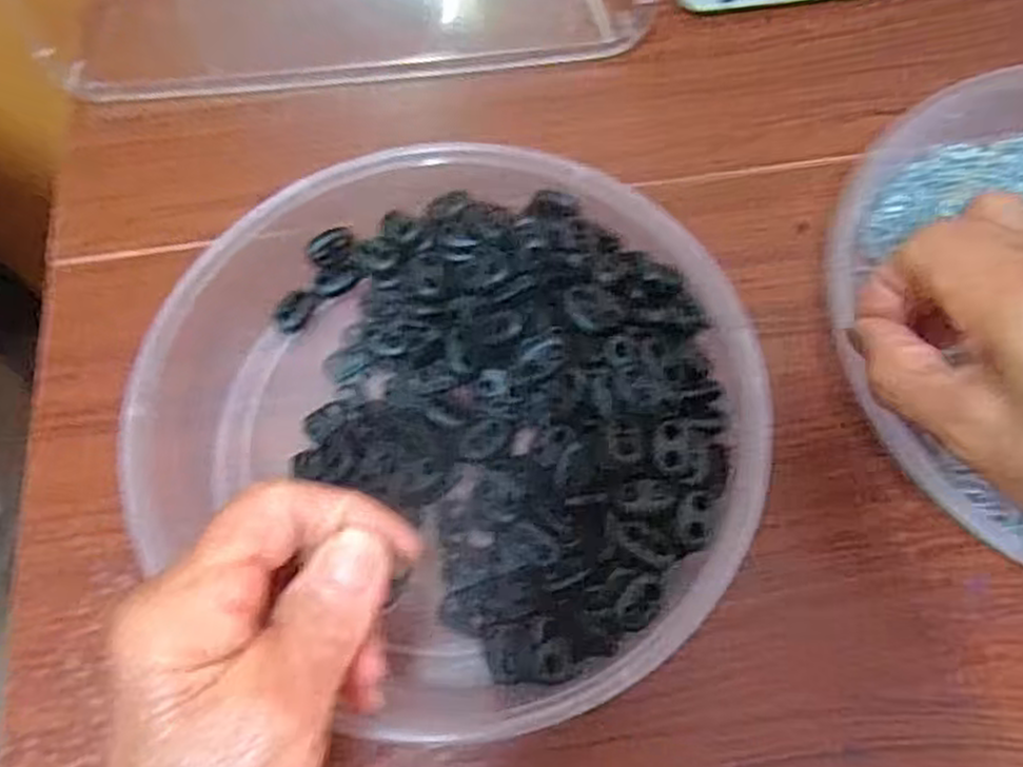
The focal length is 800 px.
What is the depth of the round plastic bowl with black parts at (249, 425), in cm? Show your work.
Opposite edges: (117, 442), (772, 442)
Actual size ≈ 25.0 cm
Size in the image = 772 - 117 = 655 px
Depth = focal length · actual size / size in the image = 800 · 25.0 / 655 = 30.5 cm
